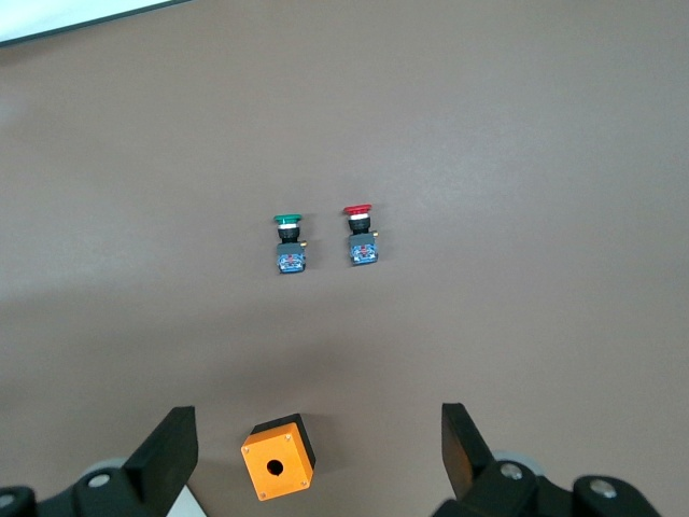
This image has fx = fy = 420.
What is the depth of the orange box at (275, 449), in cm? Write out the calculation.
True size ≈ 9.7 cm
Endpoints: (267, 422), (290, 492)
Size in pixels = √((290 − 267)² + (492 − 422)²) = 74 px
Distance from the camera = focal length × true size / size in pixels = 420 × 9.7 / 74 = 55.1 cm
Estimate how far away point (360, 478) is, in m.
0.604
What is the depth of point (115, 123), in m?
0.593
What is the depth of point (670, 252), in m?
0.550
